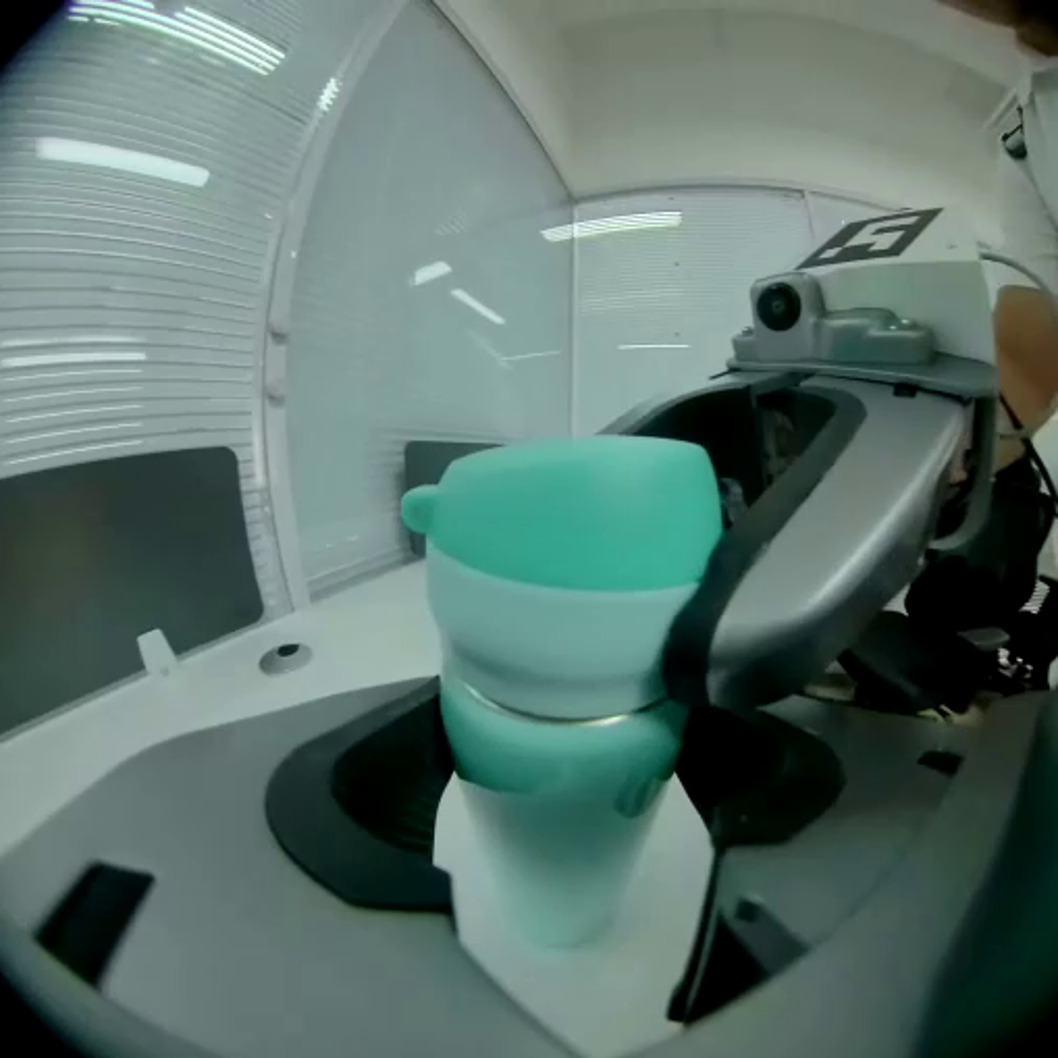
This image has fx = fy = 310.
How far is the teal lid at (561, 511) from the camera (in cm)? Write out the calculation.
Actual size ≈ 2.2 cm
Edge pixels: (561, 441), (561, 587)
Apparent size = 587 − 441 = 146 px
Depth = focal length × actual size / apparent size = 310 × 2.2 / 146 = 4.7 cm
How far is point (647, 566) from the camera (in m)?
0.046
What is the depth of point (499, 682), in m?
0.049
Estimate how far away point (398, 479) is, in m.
0.589
